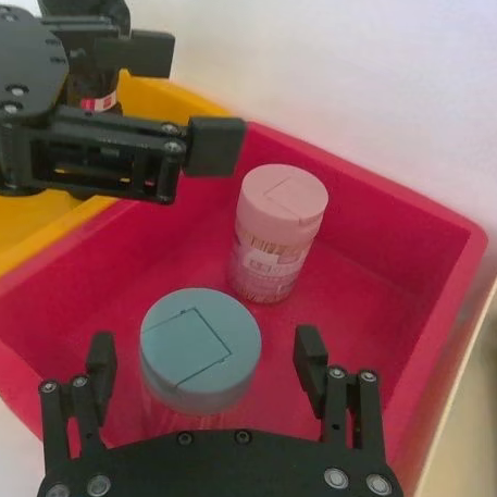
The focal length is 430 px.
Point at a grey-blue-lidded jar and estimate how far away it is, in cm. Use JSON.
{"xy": [200, 349], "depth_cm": 16.9}
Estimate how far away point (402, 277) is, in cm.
29.6
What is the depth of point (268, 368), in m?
0.258
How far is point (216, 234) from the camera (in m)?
0.325
